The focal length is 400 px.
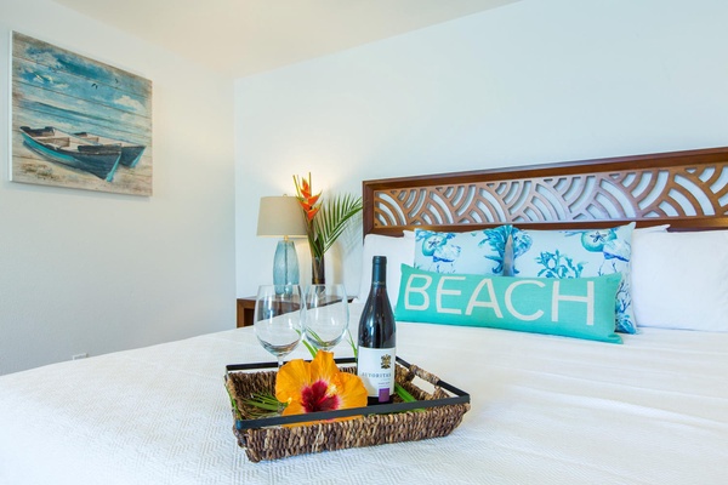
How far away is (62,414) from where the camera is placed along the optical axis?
734mm

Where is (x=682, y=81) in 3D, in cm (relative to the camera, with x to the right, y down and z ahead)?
(150, -76, 190)

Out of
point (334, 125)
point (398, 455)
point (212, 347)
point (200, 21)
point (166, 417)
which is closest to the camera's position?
point (398, 455)

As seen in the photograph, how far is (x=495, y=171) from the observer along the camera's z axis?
2209 millimetres

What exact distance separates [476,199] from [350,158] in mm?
954

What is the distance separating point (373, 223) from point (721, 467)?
2.10m

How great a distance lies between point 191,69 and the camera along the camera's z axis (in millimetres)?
2918

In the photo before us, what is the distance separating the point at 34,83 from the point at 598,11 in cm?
289

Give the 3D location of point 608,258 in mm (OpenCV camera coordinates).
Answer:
(949, 64, 1569)

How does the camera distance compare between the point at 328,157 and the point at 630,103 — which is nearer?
the point at 630,103

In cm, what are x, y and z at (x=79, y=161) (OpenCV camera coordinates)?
(-157, -44, 223)

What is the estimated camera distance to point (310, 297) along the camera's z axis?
0.89 m

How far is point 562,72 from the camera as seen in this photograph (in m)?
2.14

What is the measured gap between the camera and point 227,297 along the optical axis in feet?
10.6

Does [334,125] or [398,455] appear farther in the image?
[334,125]

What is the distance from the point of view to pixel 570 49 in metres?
2.12

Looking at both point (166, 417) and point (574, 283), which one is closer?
point (166, 417)

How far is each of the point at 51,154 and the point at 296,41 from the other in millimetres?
1572

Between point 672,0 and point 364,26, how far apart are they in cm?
157

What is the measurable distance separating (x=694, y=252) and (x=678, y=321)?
277 millimetres

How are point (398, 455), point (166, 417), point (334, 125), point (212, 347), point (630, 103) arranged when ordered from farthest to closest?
point (334, 125)
point (630, 103)
point (212, 347)
point (166, 417)
point (398, 455)

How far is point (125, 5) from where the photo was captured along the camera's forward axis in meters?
2.21

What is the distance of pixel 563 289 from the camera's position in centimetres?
142
